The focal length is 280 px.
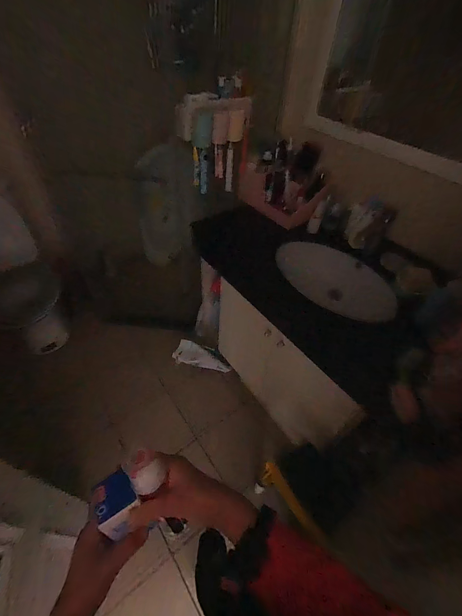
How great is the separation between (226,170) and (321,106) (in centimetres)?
58.5

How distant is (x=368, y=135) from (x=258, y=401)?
3.983 feet

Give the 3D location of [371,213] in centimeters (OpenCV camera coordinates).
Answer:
(51.3, -34.5, 101.0)

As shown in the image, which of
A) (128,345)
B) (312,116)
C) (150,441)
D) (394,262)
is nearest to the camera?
(394,262)

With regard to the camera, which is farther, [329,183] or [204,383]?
[204,383]

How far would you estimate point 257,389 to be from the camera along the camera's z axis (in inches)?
53.75

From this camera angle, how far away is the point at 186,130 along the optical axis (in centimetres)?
93.5

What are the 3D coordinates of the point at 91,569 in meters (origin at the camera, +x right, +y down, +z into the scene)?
(-0.166, 0.312, 0.329)

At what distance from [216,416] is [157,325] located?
56.3 centimetres

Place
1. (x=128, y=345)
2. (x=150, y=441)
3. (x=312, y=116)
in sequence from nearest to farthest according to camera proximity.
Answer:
(x=312, y=116), (x=150, y=441), (x=128, y=345)

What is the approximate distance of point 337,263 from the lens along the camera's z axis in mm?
1106

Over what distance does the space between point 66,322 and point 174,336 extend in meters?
0.52

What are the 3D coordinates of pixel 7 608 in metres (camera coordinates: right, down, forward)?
(-0.475, 0.637, 0.587)

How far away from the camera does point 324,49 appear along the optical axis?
93.0 cm

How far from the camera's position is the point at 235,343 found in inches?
55.10

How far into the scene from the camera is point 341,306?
1.09 metres

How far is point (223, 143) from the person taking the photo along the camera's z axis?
3.321 feet

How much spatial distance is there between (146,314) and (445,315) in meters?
1.27

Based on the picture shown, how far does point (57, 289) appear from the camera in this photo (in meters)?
1.26

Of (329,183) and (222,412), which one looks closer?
(329,183)

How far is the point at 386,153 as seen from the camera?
101.1cm

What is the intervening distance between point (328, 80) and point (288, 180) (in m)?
0.44

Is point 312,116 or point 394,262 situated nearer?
point 394,262
